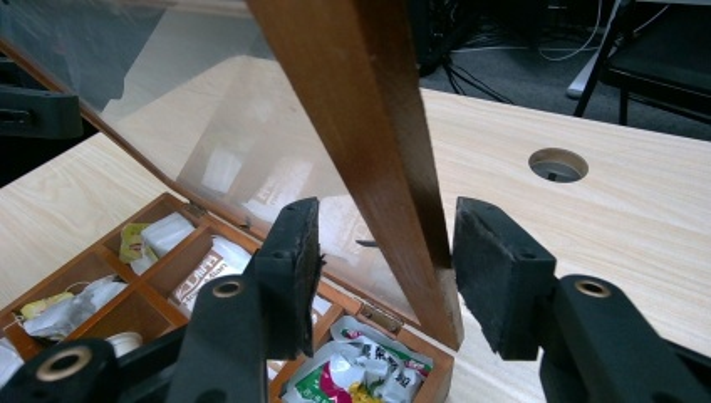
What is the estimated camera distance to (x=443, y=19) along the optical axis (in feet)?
5.911

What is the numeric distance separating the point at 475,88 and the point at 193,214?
1.531 meters

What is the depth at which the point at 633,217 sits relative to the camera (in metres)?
0.287

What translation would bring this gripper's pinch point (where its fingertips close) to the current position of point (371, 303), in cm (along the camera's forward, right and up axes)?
(9.1, 0.0, -5.0)

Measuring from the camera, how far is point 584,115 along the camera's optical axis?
1.361 metres

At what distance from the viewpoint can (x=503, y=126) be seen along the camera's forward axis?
1.282 ft

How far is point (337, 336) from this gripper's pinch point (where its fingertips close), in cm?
11.2

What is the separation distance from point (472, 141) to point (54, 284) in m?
0.377

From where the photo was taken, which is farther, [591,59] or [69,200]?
[591,59]

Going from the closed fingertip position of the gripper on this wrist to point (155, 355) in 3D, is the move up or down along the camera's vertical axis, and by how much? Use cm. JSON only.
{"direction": "down", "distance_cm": 2.0}

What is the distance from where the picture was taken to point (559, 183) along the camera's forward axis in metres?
0.322

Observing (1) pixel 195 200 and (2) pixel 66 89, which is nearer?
(2) pixel 66 89

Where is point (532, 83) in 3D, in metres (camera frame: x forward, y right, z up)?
(1.546, 0.757, 0.503)

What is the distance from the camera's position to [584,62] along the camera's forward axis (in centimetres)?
160.3

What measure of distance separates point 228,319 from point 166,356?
1.6cm

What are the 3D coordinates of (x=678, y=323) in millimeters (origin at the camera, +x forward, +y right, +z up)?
(226, 202, -76)

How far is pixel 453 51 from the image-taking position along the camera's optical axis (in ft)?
6.016

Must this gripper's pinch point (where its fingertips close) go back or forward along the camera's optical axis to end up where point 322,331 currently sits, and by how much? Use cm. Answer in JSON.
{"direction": "forward", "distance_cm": 8.6}

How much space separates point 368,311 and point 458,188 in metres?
0.174

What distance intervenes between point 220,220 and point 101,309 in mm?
91

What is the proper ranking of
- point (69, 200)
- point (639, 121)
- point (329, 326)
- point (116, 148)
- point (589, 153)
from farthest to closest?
point (639, 121) > point (116, 148) > point (69, 200) > point (589, 153) > point (329, 326)

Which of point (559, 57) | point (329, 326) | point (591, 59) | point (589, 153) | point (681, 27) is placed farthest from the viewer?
point (559, 57)

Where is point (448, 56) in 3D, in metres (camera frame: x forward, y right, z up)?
(1.746, 0.450, 0.696)

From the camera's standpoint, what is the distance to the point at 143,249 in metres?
0.284

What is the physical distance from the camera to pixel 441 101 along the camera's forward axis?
1.453ft

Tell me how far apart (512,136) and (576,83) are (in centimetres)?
135.5
